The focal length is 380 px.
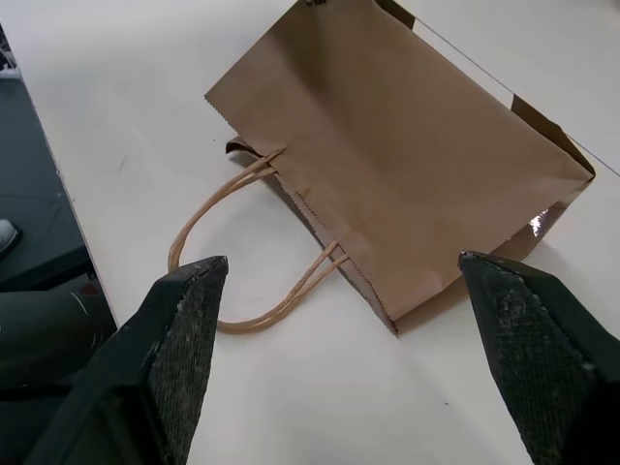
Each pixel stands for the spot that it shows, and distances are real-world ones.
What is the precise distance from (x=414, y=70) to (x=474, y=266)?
17.1cm

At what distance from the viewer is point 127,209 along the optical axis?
265 mm

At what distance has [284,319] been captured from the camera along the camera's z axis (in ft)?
0.743

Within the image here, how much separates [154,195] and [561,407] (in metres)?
0.263

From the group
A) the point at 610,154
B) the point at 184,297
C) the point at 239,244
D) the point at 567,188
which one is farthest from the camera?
the point at 610,154

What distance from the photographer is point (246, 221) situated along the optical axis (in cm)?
26.3

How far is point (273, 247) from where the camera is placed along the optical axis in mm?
253

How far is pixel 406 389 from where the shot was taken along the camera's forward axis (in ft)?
0.687

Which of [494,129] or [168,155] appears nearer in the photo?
[494,129]

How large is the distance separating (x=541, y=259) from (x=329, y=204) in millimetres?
150

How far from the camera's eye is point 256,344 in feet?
0.713

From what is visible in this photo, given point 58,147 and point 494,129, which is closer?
point 494,129

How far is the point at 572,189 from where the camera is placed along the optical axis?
19.0 centimetres

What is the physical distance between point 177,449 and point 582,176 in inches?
8.36

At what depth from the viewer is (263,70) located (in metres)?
0.262

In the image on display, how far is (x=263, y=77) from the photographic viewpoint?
26.2cm

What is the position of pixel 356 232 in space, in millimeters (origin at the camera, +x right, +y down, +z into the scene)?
(33, -1, 243)

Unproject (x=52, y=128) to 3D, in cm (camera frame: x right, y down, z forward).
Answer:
(-20.1, -8.4, 30.2)

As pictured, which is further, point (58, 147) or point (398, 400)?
point (58, 147)

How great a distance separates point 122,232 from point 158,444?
22.0 cm

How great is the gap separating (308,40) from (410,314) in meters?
0.190

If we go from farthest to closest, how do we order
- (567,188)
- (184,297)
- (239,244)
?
(239,244), (567,188), (184,297)

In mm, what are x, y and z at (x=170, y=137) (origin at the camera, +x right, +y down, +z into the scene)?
(-106, -76, 300)
